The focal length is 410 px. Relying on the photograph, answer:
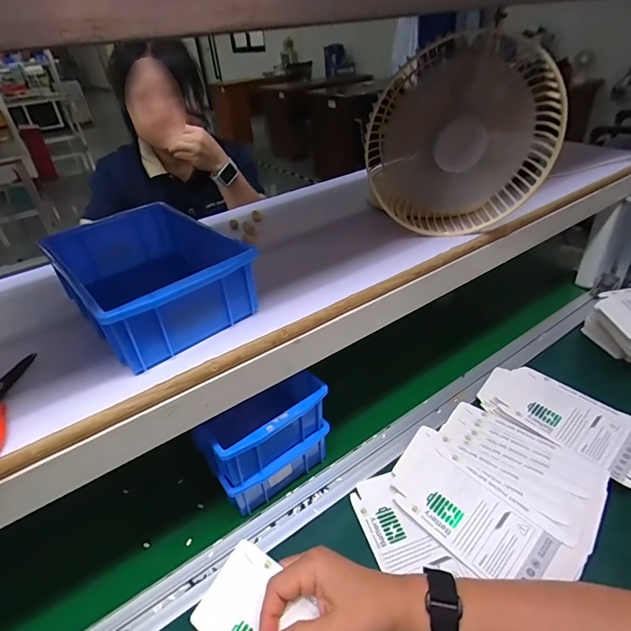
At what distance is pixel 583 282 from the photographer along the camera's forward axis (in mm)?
777

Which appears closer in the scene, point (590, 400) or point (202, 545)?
point (202, 545)

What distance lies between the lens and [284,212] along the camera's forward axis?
543mm

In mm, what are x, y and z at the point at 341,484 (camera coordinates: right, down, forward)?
(31, 199, 480)

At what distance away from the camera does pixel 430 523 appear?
42.1cm

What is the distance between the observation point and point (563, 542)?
38.7cm

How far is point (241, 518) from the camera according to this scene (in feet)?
1.479

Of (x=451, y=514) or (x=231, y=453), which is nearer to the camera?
(x=231, y=453)

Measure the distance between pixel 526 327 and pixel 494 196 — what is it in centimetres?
61.7

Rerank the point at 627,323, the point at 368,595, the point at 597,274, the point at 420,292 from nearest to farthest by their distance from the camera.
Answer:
the point at 368,595 → the point at 627,323 → the point at 597,274 → the point at 420,292

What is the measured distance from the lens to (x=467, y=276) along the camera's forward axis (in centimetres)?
93.7

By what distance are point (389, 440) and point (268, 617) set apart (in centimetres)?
24.7

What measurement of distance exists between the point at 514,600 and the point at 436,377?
99.0cm

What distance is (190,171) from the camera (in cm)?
97.9

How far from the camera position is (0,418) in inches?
11.26

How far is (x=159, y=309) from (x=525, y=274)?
0.801 metres

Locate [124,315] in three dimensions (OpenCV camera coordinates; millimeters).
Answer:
(-134, 0, 283)

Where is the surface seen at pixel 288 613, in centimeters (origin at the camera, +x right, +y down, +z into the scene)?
(-2.3, 25.3, 34.4)

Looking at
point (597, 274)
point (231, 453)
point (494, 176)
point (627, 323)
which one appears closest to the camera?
point (231, 453)

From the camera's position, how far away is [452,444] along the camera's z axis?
1.577ft

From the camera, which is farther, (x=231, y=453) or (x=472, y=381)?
(x=472, y=381)

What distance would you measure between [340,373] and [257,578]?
1053mm

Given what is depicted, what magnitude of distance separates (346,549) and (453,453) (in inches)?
6.23
